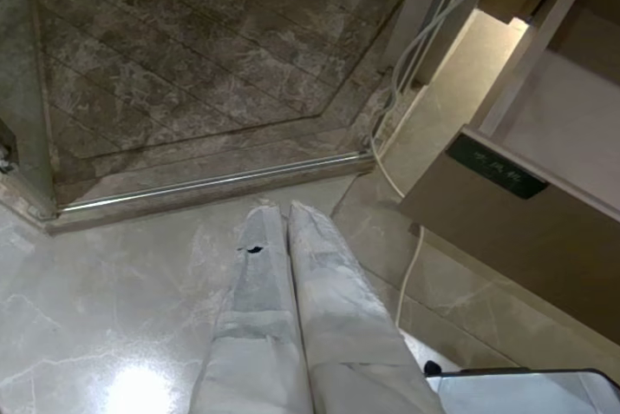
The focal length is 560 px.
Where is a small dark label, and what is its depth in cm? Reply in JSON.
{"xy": [501, 172], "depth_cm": 57.7}
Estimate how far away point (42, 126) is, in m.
1.032
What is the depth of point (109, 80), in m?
1.085
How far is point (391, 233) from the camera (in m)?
1.026
